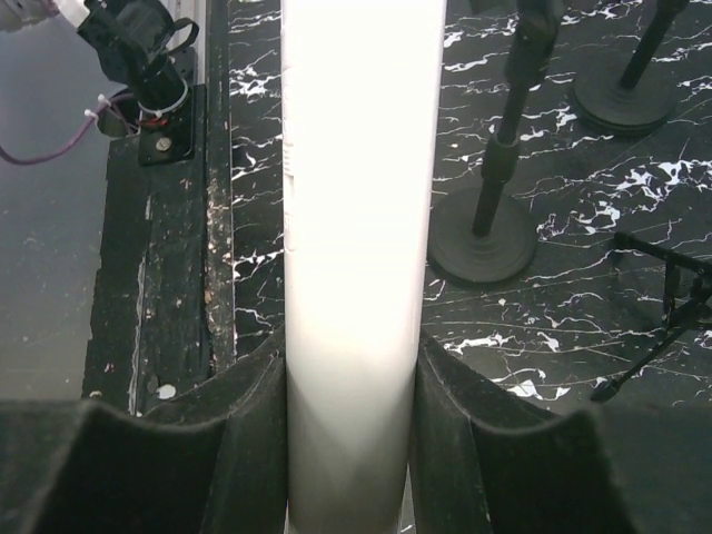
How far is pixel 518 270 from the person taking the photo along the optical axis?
41.3cm

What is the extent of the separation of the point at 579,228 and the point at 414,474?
1.263 ft

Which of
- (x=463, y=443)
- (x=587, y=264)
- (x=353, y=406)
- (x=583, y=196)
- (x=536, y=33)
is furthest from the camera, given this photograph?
(x=583, y=196)

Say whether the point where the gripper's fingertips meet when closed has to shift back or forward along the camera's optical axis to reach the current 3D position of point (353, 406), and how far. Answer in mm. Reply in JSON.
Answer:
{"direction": "back", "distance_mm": 51}

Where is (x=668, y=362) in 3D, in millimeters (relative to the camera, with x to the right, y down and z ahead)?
(263, 77, 364)

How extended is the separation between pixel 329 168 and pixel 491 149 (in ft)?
0.857

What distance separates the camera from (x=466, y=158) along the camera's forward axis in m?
0.477

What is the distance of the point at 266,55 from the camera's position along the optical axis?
590 millimetres

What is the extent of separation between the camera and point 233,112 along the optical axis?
1.808 feet

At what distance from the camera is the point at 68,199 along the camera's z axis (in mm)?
526

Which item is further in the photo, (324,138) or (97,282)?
(97,282)

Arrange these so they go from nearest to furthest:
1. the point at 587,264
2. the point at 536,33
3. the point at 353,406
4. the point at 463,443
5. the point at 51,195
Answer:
the point at 463,443 < the point at 353,406 < the point at 536,33 < the point at 587,264 < the point at 51,195

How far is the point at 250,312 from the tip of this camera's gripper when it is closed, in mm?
302

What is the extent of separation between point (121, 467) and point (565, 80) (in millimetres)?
589

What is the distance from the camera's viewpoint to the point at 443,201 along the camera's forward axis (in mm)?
455

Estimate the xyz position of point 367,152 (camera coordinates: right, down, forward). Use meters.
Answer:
(0.002, -0.023, 0.084)

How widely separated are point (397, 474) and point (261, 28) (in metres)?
0.659

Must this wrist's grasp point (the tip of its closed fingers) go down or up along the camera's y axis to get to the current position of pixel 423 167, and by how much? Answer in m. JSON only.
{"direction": "up", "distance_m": 0.041}

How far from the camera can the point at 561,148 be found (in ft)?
1.533

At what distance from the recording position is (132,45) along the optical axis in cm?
45.5

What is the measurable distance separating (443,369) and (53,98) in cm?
73.0

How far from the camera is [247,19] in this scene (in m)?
0.628

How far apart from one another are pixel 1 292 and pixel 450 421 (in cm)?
57.9

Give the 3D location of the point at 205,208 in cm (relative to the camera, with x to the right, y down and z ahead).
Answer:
(-17.3, -7.2, 49.8)

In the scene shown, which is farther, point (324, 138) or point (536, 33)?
point (536, 33)

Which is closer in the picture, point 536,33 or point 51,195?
point 536,33

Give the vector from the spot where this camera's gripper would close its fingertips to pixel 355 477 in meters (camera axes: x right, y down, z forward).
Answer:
(0.001, 0.029, -0.046)
